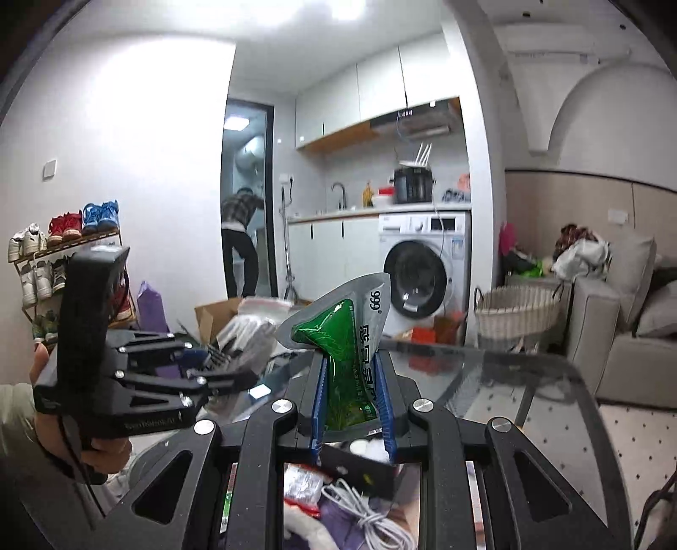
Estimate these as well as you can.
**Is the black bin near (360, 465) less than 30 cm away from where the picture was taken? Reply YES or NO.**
YES

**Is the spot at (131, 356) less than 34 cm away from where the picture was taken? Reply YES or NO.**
YES

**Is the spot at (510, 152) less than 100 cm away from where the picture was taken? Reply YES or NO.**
NO

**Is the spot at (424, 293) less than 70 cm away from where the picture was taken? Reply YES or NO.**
NO

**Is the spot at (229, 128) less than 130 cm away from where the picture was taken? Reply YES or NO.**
NO

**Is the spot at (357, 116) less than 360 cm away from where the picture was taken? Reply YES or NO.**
YES

